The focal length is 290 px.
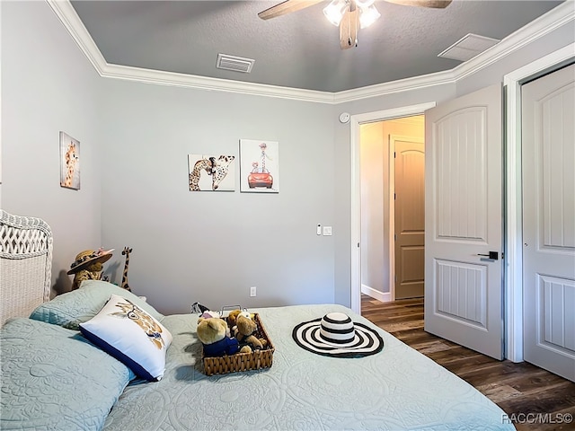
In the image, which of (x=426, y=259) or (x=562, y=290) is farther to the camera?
(x=426, y=259)

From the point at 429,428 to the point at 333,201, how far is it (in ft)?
8.74

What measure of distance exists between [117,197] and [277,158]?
5.41ft

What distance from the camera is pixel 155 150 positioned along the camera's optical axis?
288 cm

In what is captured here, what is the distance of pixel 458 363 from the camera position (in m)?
2.42

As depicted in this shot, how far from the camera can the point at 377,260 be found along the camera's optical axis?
4.51 meters

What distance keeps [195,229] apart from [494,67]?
10.3 ft

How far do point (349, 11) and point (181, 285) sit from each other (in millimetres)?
2690

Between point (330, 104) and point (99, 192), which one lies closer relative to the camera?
point (99, 192)

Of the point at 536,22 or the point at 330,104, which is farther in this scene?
the point at 330,104

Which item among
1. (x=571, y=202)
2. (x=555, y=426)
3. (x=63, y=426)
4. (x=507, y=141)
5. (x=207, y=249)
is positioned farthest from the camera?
(x=207, y=249)

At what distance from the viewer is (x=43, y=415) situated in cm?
73

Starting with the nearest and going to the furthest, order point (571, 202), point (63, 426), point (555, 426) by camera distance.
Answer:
point (63, 426), point (555, 426), point (571, 202)

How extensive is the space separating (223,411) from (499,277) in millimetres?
2478

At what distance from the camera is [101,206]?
2.74 m

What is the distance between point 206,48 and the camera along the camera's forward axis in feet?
7.95

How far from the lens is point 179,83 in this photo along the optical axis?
292 cm

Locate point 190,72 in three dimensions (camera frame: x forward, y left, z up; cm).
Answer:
(284, 95, 140)

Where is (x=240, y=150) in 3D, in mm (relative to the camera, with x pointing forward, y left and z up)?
(3115, 505, 698)

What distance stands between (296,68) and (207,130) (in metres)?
1.08

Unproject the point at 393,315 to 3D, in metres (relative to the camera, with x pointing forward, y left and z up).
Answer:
(3.68, -1.34, -1.27)

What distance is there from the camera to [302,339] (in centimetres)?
154

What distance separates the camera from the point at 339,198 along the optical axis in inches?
135
